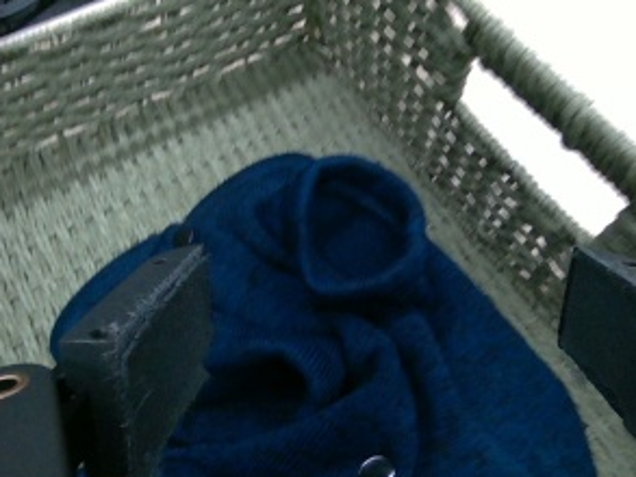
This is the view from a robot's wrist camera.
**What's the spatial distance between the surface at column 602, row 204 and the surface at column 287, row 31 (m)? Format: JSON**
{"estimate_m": 0.221}

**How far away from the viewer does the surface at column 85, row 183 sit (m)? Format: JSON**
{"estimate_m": 0.279}

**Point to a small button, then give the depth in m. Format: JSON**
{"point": [376, 473], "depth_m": 0.152}

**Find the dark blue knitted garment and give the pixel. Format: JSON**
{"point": [363, 352]}

